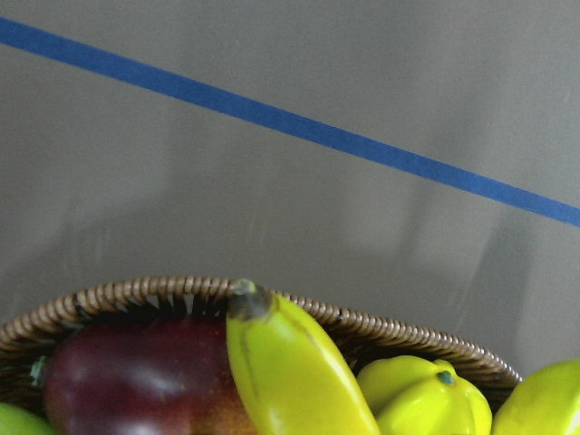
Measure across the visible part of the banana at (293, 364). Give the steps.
Real size ≈ 3.2 cm
Edges: (239, 390), (334, 345)
Size in pixels = √((334 - 239)² + (390 - 345)²) = 105 px
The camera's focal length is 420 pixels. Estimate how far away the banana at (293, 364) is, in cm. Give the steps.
Distance = focal length × real size / size in pixels = 420 × 3.2 / 105 = 12.8 cm
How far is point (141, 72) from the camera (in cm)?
18.2
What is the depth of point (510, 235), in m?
0.237
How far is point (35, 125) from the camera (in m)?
0.178
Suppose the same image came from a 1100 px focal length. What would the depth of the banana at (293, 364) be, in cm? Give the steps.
Distance = focal length × real size / size in pixels = 1100 × 3.2 / 105 = 33.5 cm
